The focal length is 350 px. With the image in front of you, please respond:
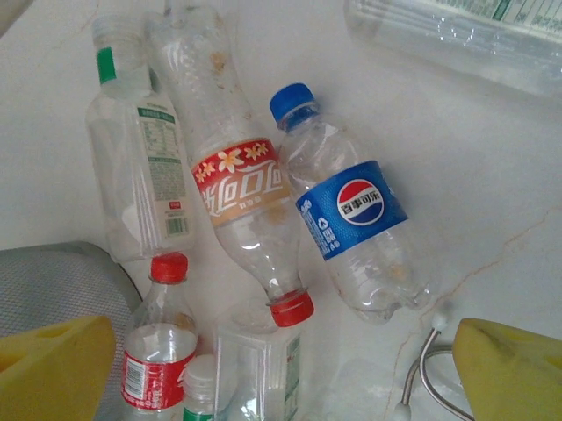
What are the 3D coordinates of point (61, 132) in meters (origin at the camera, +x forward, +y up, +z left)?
(0.390, 0.089, 0.249)

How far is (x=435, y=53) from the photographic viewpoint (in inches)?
8.49

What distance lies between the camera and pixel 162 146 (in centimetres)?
27.8

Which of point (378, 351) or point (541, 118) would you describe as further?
point (378, 351)

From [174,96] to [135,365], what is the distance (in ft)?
0.715

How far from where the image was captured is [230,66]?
0.828 ft

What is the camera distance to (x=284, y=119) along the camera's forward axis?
0.227 m

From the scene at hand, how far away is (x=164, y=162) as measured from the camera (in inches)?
10.93

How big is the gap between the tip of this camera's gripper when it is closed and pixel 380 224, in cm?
11.6

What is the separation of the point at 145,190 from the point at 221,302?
0.121m

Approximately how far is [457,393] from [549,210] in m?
0.132

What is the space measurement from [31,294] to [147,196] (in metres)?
0.154

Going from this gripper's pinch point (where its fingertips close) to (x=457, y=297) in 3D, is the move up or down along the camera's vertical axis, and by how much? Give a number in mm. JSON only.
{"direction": "down", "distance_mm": 24}

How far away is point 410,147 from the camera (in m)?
0.228

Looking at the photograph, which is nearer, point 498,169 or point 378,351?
point 498,169

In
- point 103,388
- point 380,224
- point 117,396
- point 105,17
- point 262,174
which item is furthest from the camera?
point 117,396

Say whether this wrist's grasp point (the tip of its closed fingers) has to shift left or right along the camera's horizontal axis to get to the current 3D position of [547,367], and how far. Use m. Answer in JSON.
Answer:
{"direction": "right", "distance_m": 0.050}

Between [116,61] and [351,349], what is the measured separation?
0.295 meters

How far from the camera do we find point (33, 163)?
0.421 metres

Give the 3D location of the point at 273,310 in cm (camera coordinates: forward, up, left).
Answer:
(23.9, -7.0, 0.4)

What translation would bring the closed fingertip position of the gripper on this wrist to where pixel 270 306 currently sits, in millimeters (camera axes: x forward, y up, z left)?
(147, -33, 7)

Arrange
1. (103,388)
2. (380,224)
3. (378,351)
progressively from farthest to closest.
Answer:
(378,351)
(380,224)
(103,388)

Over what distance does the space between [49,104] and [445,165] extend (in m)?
0.421

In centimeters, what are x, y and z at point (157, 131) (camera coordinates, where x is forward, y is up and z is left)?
(27.7, 6.4, 9.8)

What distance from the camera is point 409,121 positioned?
0.744 ft

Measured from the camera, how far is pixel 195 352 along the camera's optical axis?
12.17 inches
